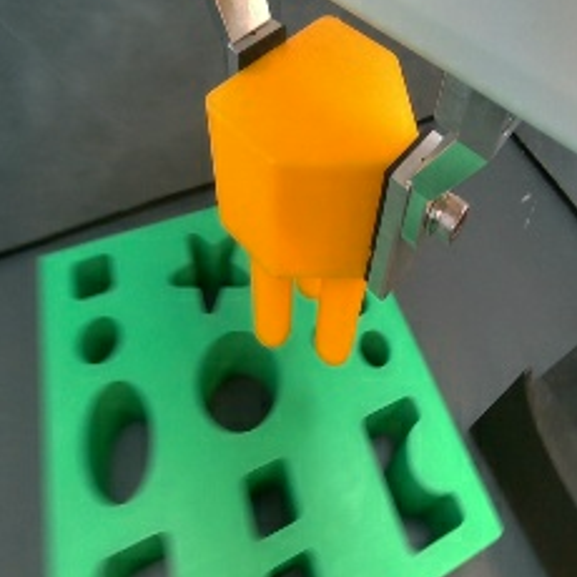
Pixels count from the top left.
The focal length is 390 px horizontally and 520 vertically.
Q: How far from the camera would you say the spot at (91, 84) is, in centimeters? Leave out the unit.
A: 32.7
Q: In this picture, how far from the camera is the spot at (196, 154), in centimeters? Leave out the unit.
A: 37.0
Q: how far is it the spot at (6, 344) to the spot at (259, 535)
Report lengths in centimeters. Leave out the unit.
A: 21.5
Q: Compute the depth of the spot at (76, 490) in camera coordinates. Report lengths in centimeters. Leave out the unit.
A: 20.8
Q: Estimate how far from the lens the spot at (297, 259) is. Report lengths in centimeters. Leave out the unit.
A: 12.9
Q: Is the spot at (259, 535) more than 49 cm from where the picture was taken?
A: No
